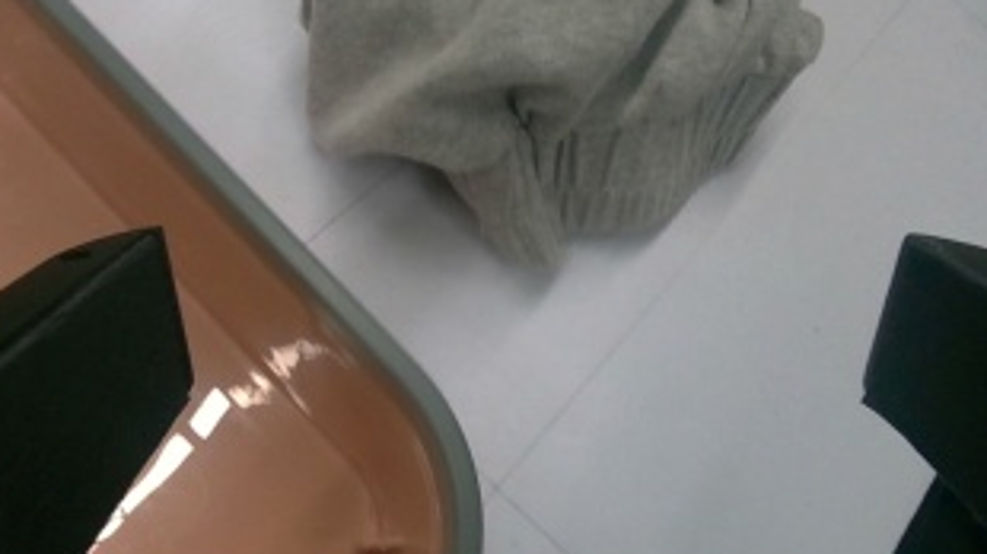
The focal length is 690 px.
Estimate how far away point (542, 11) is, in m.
0.162
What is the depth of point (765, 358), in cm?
23.1
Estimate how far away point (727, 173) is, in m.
0.253
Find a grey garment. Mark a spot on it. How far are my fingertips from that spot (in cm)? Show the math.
Where the fingertips would meet: pixel (511, 288), depth ≈ 10.8 cm
Grey garment: pixel (568, 68), depth ≈ 16.2 cm
Forward = object depth − fingertip depth = 16.2 − 10.8 = 5.4 cm
Right of the fingertips ≈ 1.6 cm
Down from the fingertips ≈ -5.4 cm
Total distance = √(forward² + right² + down²) = √(5.4² + 1.6² + (-5.4)²) = 7.8 cm
